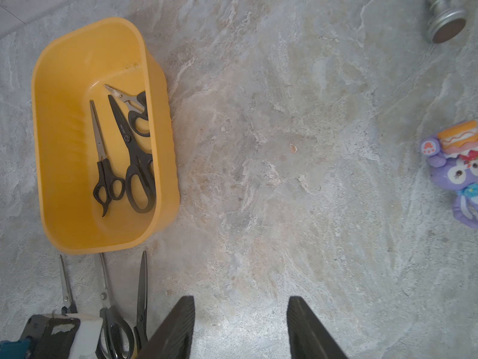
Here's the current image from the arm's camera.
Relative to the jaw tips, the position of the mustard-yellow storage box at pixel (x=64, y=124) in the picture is higher.
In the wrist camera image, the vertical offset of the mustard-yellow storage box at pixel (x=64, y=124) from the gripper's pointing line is 3.9 cm up.
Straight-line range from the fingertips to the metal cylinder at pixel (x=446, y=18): 30.1 cm.
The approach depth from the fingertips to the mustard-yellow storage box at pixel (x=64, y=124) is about 22.8 cm.
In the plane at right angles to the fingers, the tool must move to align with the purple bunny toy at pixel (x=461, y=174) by 20.3 cm right and 1.8 cm up.
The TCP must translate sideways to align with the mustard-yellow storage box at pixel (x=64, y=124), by 25.1 cm left.
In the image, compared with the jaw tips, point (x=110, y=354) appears lower.
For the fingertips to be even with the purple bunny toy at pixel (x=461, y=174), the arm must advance 11.1 cm.
